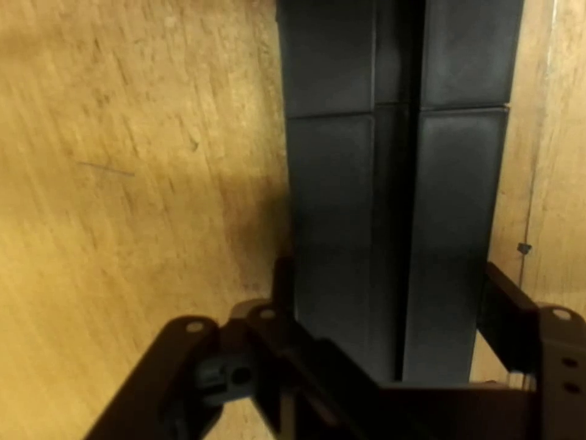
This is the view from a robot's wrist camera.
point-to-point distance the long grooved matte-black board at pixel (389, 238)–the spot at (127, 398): 0.092m
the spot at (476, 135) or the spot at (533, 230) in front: the spot at (476, 135)
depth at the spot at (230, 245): 0.159m
